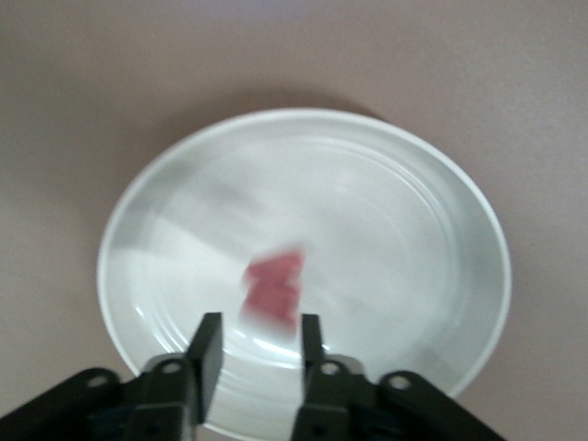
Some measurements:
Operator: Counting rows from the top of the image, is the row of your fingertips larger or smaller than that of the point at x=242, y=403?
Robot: Smaller
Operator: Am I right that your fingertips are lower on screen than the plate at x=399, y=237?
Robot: Yes
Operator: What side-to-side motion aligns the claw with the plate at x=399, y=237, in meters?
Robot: Right by 0.07 meters
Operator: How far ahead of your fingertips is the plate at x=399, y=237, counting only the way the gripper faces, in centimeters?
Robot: 4 centimeters
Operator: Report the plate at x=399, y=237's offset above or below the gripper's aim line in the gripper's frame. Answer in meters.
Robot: Up by 0.03 meters
